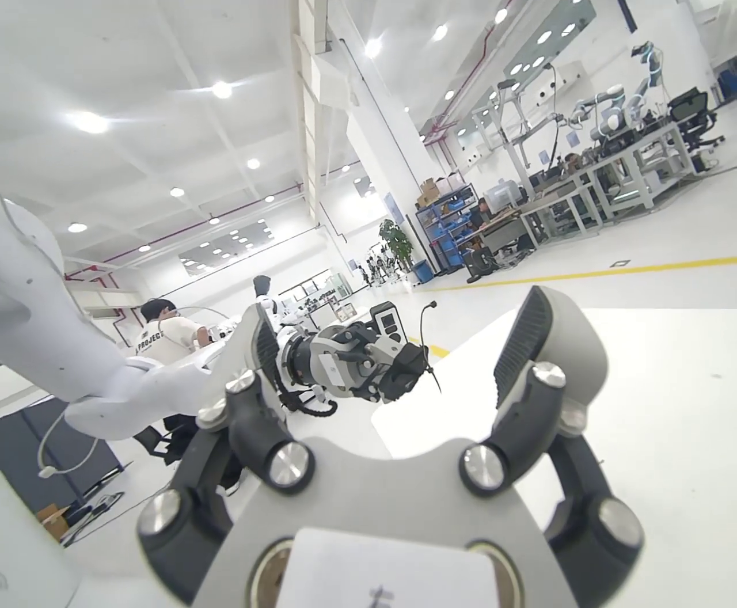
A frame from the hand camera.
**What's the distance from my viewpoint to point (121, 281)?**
6.0 m

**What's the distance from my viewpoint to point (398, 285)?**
6.4 m

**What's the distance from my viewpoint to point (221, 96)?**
4.7 m

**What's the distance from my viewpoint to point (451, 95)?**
6.8 m

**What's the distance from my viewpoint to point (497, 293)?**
3.1 m

